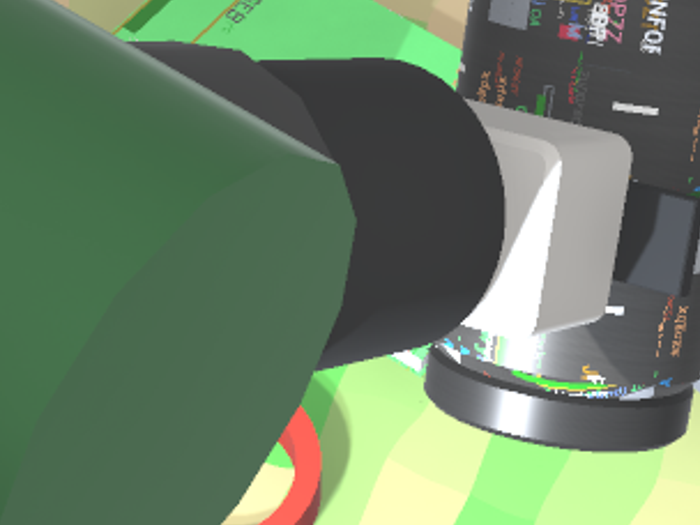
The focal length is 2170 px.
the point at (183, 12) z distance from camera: 1090 millimetres
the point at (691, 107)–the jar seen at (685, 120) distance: 4 millimetres
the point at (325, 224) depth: 384 millimetres
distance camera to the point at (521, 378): 560 millimetres
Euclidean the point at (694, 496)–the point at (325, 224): 594 millimetres
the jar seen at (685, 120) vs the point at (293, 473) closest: the jar seen at (685, 120)
